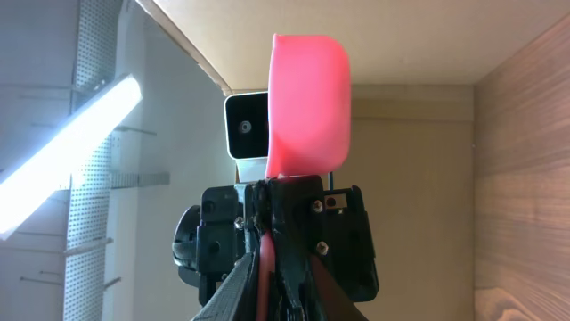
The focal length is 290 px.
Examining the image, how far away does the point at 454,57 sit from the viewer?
700mm

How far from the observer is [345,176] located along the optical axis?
901 mm

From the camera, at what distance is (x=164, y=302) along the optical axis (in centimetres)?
221.6

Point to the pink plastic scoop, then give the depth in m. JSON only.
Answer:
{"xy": [306, 98], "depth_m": 0.116}

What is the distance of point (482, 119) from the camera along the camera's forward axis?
0.813m

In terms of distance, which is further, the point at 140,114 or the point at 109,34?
the point at 140,114

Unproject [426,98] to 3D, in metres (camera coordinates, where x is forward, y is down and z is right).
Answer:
(0.883, -0.189, 0.443)

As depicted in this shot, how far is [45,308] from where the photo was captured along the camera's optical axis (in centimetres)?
171.4

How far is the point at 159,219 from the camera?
7.394 feet

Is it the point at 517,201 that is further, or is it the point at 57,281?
the point at 57,281

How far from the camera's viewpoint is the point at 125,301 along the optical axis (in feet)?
7.138

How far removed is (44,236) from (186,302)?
1.046 metres

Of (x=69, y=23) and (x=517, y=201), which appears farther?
(x=69, y=23)

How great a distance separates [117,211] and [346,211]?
232.9cm

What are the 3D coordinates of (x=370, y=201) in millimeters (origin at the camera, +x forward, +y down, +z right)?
(887, 129, 270)

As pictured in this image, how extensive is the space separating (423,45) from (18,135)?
2.183 metres

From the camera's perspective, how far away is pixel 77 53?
1738 millimetres

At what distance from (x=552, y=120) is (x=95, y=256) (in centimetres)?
237.0
